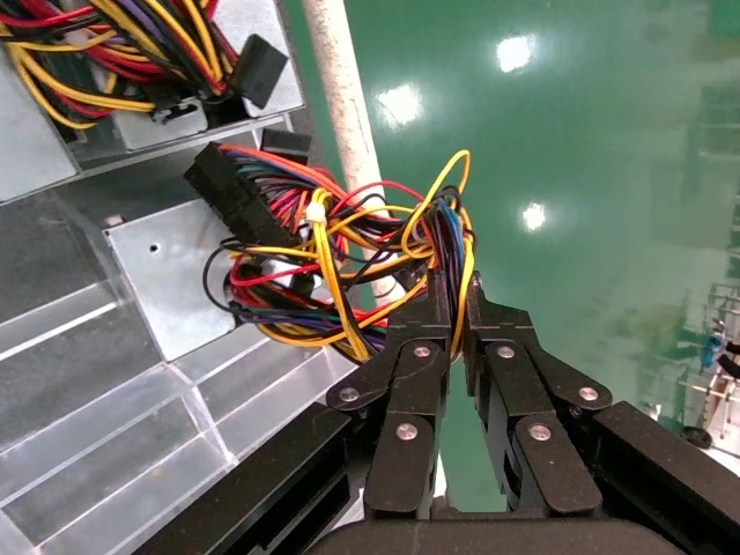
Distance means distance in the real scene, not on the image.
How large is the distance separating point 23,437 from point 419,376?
30.3 centimetres

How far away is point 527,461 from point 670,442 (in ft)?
0.086

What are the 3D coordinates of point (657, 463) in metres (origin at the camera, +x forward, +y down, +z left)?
(0.078, 0.031, -0.047)

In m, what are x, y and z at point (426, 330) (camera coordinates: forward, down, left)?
(0.128, 0.014, -0.015)

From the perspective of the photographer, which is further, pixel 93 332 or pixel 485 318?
pixel 93 332

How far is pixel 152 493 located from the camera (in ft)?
1.197

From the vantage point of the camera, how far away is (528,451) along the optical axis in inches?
3.24

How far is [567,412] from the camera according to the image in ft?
0.316

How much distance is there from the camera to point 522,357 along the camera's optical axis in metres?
0.111

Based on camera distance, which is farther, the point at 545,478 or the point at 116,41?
the point at 116,41

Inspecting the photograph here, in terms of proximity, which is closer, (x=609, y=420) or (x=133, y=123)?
(x=609, y=420)

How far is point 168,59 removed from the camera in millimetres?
157

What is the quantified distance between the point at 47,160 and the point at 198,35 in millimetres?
64

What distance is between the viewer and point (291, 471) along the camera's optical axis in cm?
8.3

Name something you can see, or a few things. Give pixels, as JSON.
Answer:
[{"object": "grey power supply", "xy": [164, 278]}]

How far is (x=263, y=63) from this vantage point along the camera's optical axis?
19.6 cm

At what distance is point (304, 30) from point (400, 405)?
0.317 metres

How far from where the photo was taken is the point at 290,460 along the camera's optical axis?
86mm
